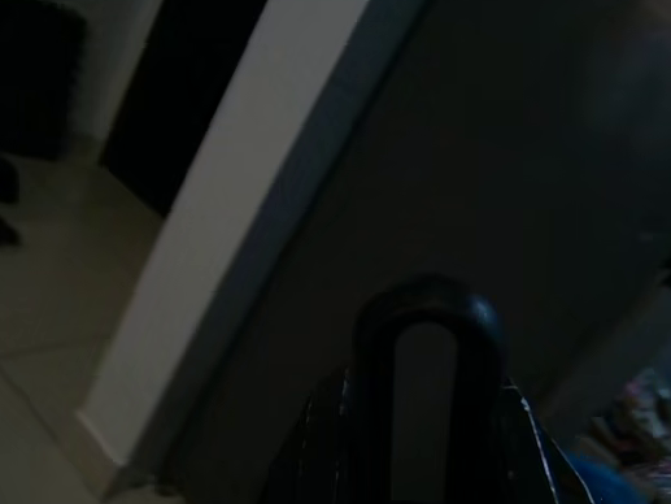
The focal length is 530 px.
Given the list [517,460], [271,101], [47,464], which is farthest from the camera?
[47,464]

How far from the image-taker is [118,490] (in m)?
0.954

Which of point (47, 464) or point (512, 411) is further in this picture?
point (47, 464)

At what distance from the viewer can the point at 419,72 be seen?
31.41 inches

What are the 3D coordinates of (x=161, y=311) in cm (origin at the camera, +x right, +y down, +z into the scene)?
(-28.0, 9.5, 85.4)

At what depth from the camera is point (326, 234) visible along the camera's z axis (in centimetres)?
84.2

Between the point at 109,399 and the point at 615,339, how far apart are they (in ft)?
2.661

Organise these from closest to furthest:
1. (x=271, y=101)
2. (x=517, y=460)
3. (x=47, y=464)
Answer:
(x=517, y=460), (x=271, y=101), (x=47, y=464)

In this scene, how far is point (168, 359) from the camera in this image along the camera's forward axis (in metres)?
0.851

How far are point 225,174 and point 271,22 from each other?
9.04 inches

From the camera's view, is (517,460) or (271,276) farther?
(271,276)

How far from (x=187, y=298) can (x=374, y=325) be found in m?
0.788

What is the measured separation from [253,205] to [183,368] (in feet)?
1.002

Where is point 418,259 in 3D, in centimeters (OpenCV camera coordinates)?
(12.3, 1.1, 77.3)

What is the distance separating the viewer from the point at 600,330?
66.6 cm

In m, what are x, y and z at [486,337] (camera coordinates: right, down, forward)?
(0.022, 0.012, 0.074)

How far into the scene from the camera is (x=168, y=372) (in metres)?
0.854

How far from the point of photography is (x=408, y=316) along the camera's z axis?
0.249 feet

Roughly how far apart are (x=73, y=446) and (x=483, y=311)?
1.076m

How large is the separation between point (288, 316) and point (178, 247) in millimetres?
207

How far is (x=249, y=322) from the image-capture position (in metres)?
0.910

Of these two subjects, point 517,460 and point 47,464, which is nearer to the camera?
point 517,460

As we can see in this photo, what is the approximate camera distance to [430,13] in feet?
2.614
